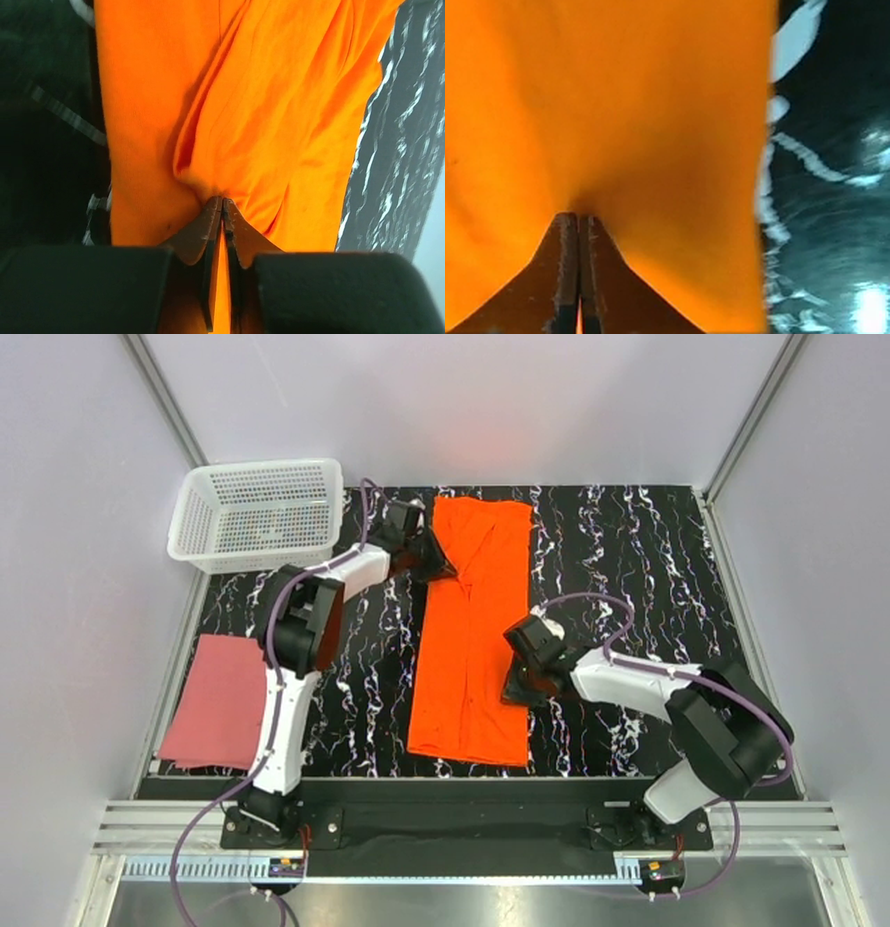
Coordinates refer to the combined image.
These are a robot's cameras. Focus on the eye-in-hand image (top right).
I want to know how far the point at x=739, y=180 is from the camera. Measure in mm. 137 mm from the camera.
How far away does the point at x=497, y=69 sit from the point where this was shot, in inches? It's 5.3 in away.
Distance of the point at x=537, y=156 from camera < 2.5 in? nope
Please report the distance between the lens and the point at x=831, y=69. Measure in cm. Maybe 12.2 cm.
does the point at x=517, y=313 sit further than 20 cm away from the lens nope
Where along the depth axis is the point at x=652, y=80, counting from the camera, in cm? Looks like 12.8 cm.
